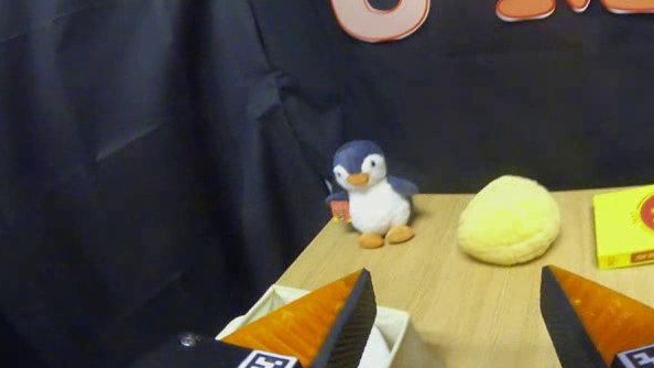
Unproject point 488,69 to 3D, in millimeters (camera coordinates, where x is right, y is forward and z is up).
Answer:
(306, 616, 254)

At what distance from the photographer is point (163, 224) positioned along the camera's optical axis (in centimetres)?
84.2

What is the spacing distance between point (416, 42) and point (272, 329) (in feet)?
2.357

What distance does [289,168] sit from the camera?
102.4 centimetres

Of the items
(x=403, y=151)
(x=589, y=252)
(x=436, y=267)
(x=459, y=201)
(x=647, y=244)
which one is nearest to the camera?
(x=647, y=244)

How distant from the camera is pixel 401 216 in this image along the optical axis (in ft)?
2.108

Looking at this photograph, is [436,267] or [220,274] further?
[220,274]

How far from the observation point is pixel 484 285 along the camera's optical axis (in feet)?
1.577

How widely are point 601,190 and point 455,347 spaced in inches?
17.12

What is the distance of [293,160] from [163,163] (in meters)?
0.370

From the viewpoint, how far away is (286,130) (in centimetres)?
100.7

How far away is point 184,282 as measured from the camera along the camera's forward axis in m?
0.868

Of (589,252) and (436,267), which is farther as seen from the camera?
(436,267)

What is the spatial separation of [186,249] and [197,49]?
58.3 centimetres

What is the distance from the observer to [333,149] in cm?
100.2

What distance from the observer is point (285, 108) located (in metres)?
0.997

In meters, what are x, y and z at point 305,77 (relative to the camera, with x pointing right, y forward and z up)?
(-0.069, 0.936, 0.318)
